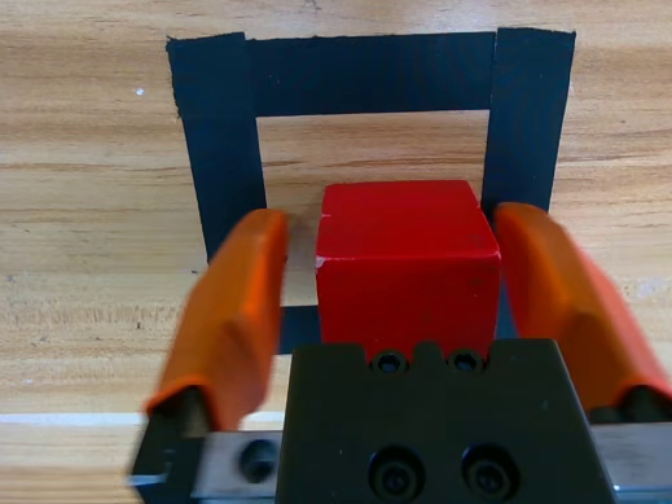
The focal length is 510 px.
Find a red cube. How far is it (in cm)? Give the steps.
Position in the image: (404, 258)
Opposite edges: (316, 272), (500, 266)
Span in the image = sqrt((500 - 316)^2 + (272 - 266)^2) = 184 px
Real span ≈ 4.0 cm
Depth = focal length * real span / span in the image = 510 * 4.0 / 184 = 11.1 cm
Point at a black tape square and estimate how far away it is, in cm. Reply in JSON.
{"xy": [372, 73], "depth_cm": 13.1}
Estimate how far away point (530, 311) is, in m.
0.12
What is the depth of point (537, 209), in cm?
13.7
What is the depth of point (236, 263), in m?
0.11
